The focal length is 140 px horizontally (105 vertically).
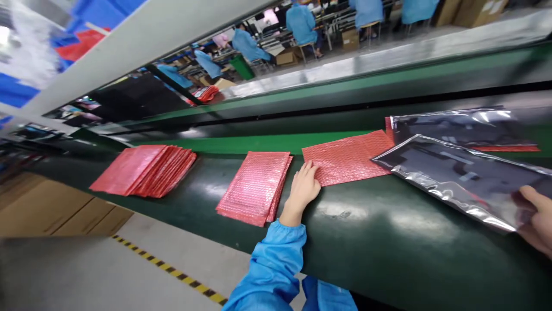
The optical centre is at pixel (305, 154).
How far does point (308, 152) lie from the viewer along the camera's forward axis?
501mm

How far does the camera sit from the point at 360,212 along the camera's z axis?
1.143 feet

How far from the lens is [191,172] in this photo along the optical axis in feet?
2.26

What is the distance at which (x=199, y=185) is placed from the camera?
2.015 ft

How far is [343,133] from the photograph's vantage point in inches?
76.57

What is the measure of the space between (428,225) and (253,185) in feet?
1.51

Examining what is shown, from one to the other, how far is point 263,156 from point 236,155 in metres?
0.27

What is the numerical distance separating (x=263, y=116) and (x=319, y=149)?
2.728 ft

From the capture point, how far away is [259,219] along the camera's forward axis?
40.4cm

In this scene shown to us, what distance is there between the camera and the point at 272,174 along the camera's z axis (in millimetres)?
465

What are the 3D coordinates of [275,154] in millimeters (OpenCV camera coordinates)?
(-108, 0, 510)

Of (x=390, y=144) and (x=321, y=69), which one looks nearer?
(x=390, y=144)

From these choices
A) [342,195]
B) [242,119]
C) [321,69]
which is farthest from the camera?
[242,119]

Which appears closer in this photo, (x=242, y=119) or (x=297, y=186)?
(x=297, y=186)

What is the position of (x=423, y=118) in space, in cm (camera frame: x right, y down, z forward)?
(37.9, -15.4, 46.1)

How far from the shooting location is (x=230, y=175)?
1.983ft

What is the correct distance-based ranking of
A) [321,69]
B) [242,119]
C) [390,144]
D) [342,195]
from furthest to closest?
[242,119]
[321,69]
[390,144]
[342,195]

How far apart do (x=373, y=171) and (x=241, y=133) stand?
162.0 cm

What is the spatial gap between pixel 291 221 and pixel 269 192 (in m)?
0.13

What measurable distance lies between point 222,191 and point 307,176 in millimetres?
375

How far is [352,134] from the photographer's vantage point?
1.94 meters

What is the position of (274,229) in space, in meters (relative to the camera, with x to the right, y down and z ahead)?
(-0.075, 0.231, 0.333)
